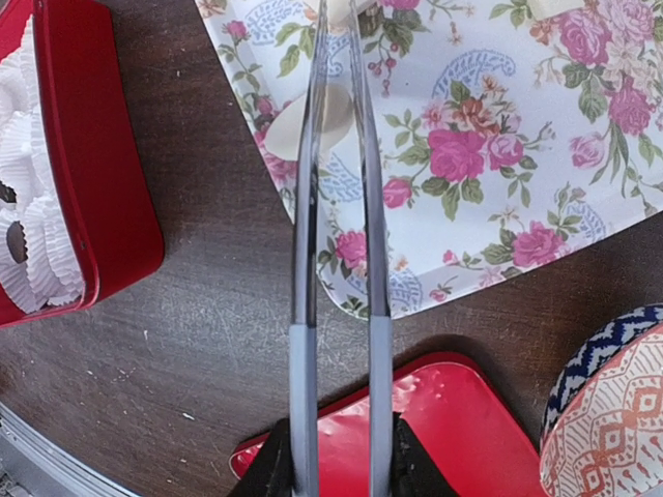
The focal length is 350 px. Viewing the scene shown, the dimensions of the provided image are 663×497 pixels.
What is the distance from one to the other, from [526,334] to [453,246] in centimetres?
6.3

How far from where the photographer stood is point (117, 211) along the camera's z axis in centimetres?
14.9

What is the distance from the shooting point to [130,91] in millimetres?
162

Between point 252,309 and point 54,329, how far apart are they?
21.4 cm

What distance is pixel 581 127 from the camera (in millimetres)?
122

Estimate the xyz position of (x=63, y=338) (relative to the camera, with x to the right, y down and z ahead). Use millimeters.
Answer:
(-235, 79, 233)

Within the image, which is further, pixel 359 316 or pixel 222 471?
pixel 222 471

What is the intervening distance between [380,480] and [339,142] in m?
0.126

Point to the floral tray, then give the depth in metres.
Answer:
[497, 155], 0.134 metres

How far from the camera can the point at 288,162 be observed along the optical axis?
5.72 inches

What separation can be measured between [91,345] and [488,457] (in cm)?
29.7

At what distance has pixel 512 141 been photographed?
131 mm

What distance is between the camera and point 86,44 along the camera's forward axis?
13.3 centimetres

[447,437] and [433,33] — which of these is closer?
[433,33]

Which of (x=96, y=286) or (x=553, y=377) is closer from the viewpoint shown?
(x=96, y=286)

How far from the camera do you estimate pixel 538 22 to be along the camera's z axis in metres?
0.113

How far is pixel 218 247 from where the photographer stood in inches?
6.91

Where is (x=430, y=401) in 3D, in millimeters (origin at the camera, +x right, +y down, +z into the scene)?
(51, 84, 173)
